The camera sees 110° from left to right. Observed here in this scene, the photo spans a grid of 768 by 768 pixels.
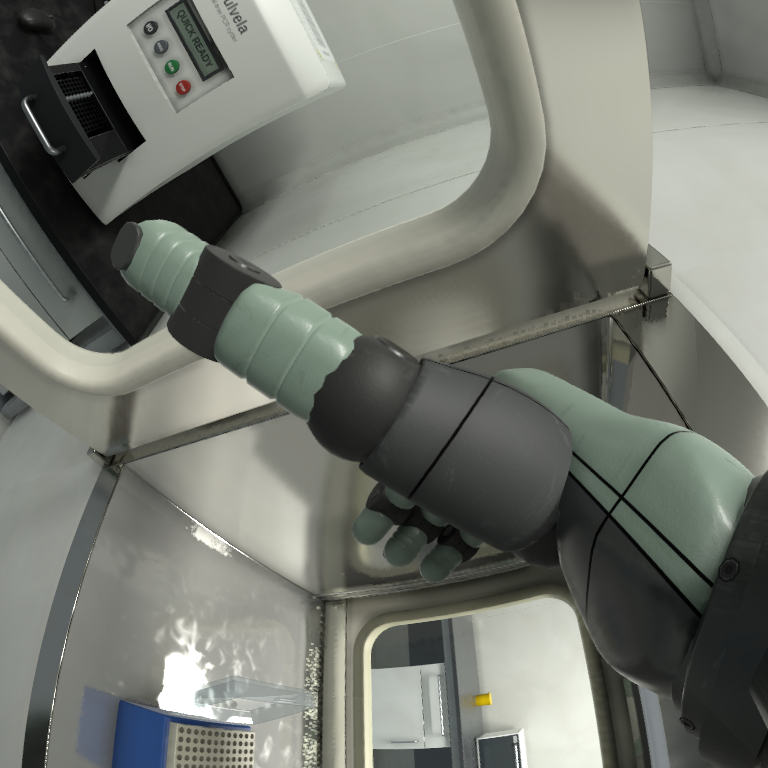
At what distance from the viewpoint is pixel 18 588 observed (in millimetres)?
306

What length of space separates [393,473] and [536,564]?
44mm

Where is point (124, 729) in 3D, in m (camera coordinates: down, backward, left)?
(0.316, -0.209, 0.237)

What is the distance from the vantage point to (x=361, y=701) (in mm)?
504

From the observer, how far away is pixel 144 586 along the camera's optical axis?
0.333m

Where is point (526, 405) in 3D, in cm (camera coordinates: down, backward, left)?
(0.5, -8.4, -3.1)

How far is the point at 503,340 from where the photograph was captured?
0.281 meters

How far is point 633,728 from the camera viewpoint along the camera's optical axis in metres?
0.319

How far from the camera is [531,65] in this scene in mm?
131

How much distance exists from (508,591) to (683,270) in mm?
527

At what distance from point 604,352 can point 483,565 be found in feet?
1.373

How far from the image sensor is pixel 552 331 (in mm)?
268

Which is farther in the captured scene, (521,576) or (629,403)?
(521,576)

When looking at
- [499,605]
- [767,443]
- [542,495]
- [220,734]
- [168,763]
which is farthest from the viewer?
[499,605]

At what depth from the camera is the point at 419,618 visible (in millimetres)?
585

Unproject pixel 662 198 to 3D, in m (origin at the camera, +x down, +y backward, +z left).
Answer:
(-0.222, -0.360, -0.334)

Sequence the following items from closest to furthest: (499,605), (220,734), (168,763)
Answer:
(168,763) → (220,734) → (499,605)

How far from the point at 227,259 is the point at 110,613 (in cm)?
39.4

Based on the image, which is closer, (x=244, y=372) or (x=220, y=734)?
(x=244, y=372)

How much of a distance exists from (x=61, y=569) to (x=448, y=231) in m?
0.487

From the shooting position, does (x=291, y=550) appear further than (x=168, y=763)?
Yes

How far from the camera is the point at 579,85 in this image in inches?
5.47

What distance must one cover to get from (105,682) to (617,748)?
63.2cm
